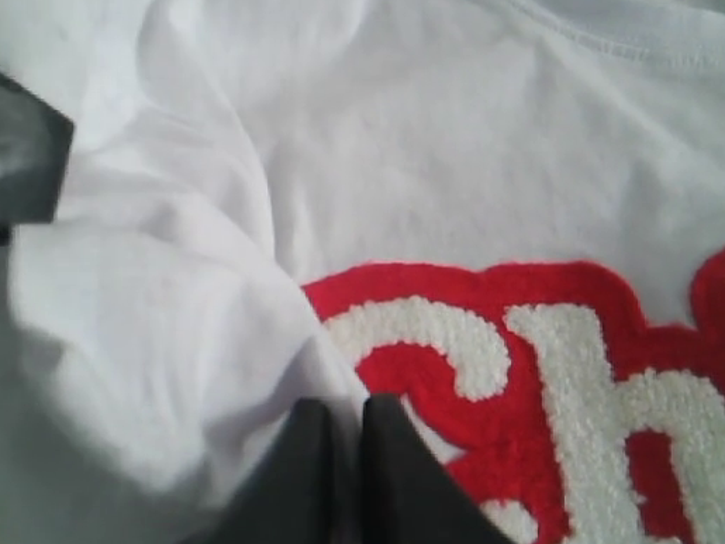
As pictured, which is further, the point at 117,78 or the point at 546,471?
the point at 117,78

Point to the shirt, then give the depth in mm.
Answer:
[179, 334], 133 mm

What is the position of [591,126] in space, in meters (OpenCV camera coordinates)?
(0.062, -0.039, 0.189)

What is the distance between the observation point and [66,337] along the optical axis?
0.123 metres

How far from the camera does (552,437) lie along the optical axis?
0.146 metres

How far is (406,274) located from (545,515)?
6.1 cm

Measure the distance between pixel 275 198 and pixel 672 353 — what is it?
0.099 metres

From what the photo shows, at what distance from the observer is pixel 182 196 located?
0.156 m

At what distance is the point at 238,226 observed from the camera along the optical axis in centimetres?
16.6

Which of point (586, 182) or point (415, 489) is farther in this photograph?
point (586, 182)

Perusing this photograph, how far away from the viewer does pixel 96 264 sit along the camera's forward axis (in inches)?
5.24

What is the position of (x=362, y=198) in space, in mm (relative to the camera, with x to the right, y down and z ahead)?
(0, -19, 178)

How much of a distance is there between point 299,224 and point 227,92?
5.3 centimetres

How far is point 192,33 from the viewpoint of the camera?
0.204 meters

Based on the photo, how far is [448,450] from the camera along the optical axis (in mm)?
145

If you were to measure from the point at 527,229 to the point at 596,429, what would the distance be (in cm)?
5.1

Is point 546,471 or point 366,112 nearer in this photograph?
point 546,471

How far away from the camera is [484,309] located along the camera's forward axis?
162mm

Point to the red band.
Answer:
(530, 436)
